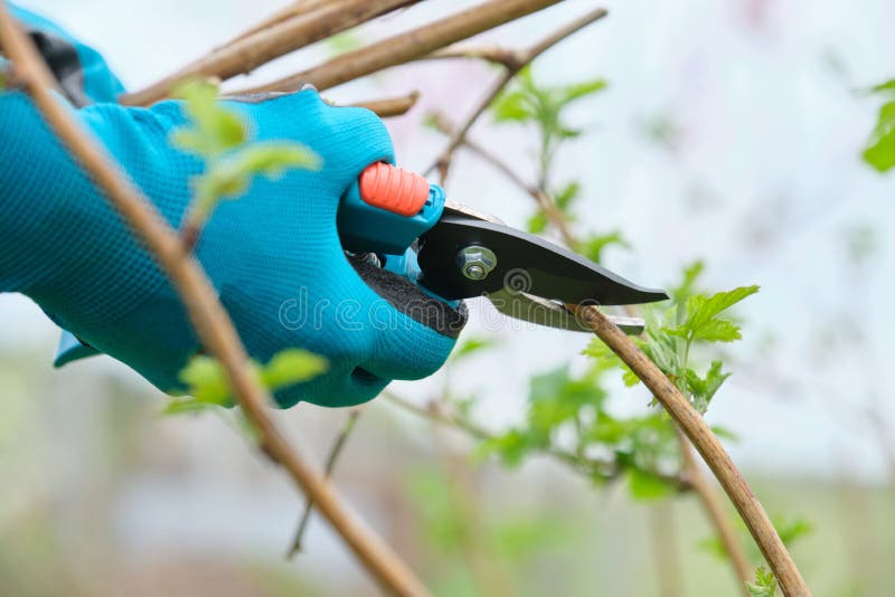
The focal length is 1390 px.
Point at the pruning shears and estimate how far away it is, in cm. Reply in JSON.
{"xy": [479, 253], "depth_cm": 45.9}
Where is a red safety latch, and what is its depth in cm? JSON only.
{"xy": [394, 189], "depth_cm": 43.8}
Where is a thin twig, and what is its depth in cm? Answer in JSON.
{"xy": [548, 451], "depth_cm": 63.8}
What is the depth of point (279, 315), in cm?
43.2
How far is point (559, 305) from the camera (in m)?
0.476
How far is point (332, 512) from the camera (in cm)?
30.7
